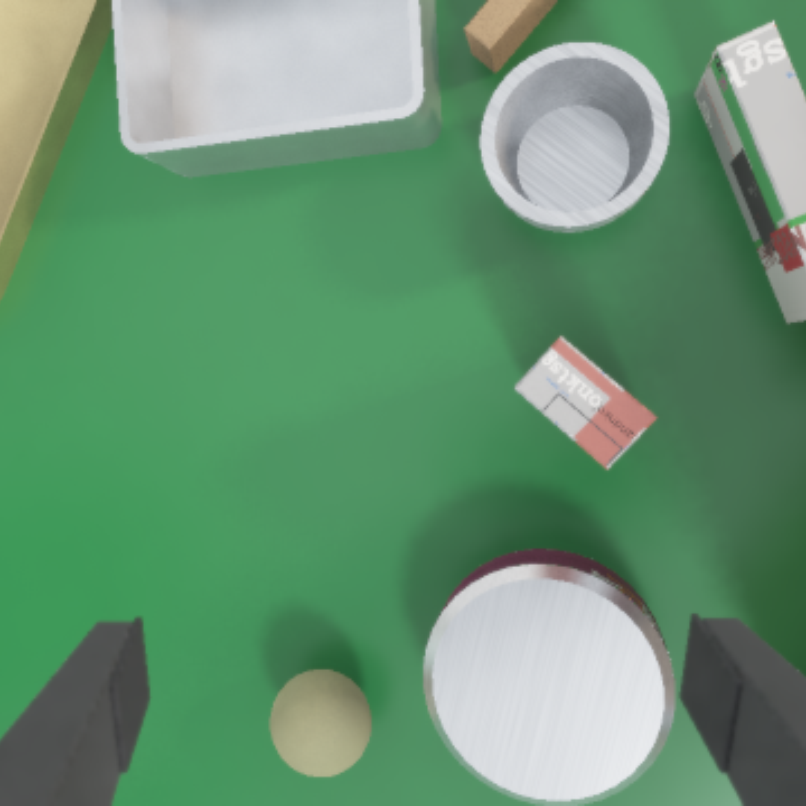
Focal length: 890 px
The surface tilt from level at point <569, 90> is 78°.
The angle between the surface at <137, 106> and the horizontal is 89°.
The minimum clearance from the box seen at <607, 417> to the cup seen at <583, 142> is 36 millimetres.
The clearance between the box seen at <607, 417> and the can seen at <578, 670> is 40 millimetres.
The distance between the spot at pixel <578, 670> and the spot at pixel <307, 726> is 99 millimetres.
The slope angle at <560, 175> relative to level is 0°.
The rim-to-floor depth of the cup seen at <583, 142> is 38 millimetres.
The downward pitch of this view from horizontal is 79°.
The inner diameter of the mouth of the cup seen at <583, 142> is 49 millimetres.
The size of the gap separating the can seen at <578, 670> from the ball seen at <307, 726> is 26 millimetres.
